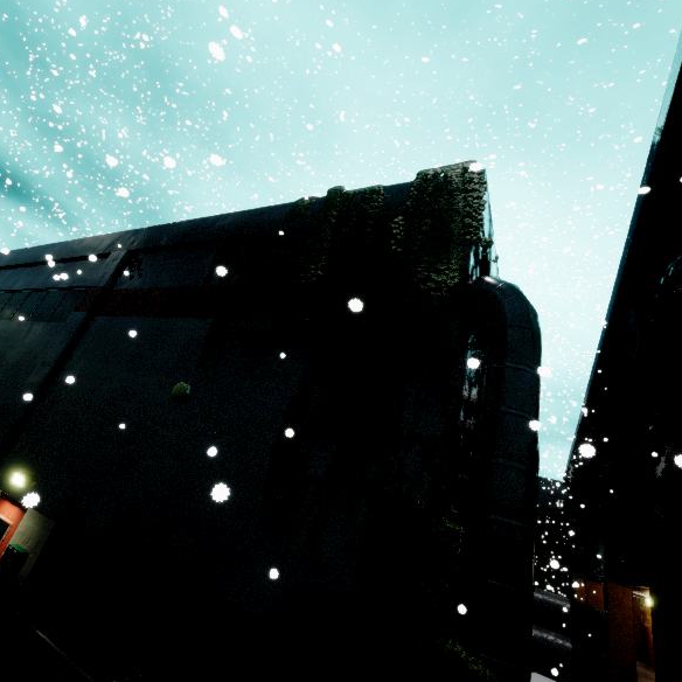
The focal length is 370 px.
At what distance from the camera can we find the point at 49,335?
11962 millimetres

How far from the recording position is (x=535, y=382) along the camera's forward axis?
6.56 metres

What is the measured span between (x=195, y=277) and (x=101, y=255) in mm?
5663

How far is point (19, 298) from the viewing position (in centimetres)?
1495

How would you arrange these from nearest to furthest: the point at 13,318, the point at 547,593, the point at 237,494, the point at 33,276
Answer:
1. the point at 237,494
2. the point at 13,318
3. the point at 33,276
4. the point at 547,593

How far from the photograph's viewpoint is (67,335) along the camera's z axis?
1104 centimetres

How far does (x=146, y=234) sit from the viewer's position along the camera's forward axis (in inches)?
481

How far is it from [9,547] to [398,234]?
10.4 m

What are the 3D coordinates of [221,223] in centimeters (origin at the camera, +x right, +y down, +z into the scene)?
(-344, -340, 1054)

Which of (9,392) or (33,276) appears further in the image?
(33,276)

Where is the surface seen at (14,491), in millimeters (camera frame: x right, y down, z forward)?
(-7808, 3569, 8799)

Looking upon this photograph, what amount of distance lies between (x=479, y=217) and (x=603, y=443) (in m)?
10.6

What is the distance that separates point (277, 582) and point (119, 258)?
36.7ft

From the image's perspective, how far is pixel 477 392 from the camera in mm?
9215

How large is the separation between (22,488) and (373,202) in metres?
10.5

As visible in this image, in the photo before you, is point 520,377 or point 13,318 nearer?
point 520,377

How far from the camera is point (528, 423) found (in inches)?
246

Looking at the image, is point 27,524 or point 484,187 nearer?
point 484,187

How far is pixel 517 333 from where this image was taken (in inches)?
271

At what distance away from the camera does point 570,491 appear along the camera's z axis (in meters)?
46.0

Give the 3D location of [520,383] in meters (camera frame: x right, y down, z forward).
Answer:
(3.04, 0.70, 6.47)

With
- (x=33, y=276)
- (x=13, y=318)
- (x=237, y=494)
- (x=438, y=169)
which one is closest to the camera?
(x=237, y=494)

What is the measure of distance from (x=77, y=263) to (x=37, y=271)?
2954 millimetres
